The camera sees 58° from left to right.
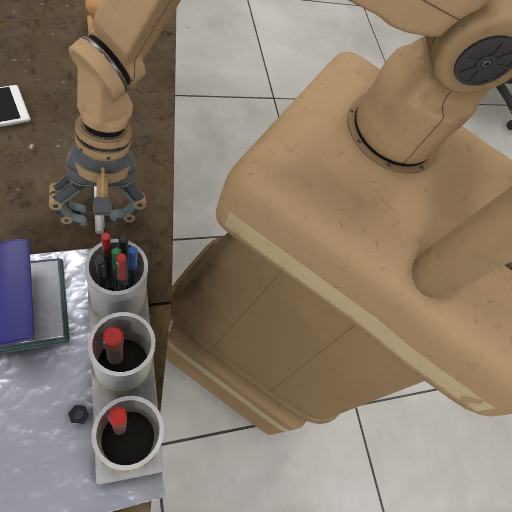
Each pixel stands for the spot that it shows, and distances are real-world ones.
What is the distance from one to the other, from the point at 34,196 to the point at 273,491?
3.309ft

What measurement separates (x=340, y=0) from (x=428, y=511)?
7.124 ft

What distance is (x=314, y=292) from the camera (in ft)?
1.867

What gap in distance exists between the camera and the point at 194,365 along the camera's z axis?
1.164 metres

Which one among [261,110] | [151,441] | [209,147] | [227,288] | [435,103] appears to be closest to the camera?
[435,103]

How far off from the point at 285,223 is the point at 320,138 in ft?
0.360

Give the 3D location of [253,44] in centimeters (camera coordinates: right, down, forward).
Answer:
(-1.1, -89.6, 194.2)

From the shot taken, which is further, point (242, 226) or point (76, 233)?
point (76, 233)

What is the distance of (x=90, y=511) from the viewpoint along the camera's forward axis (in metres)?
0.489

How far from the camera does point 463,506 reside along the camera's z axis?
4.435 ft

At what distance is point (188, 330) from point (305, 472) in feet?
1.806

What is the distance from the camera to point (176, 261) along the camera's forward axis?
1446mm

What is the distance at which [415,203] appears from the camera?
1.690 ft

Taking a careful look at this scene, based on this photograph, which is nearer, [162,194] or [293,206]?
[293,206]

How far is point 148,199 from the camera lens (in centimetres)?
66.5

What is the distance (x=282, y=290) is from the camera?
74.0 cm

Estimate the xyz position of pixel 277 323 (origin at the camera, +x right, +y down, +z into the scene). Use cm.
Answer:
(3.9, 12.2, 82.7)

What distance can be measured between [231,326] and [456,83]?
65.0 centimetres

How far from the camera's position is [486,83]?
42.5 centimetres

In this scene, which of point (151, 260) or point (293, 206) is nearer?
point (293, 206)

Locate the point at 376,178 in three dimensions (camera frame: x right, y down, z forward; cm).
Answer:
(13.6, -8.7, 51.5)

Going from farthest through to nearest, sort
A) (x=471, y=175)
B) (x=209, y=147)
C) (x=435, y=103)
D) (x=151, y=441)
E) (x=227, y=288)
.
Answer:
(x=209, y=147) > (x=227, y=288) > (x=471, y=175) > (x=151, y=441) > (x=435, y=103)

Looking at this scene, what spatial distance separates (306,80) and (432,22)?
1.642 metres
